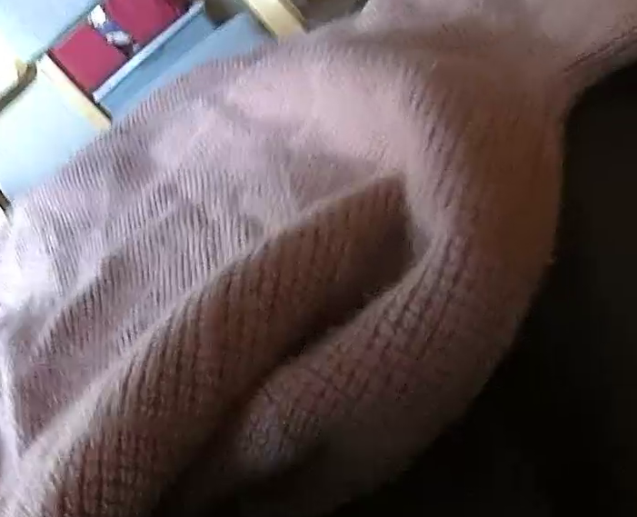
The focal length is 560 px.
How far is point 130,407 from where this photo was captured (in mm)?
88

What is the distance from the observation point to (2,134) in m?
2.328

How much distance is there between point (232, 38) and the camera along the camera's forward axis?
87.6 cm

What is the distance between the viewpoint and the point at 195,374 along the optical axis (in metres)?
0.093

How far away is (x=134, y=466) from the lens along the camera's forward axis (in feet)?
0.282

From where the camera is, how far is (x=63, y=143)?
2.461m

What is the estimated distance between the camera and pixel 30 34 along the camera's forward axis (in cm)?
93.6
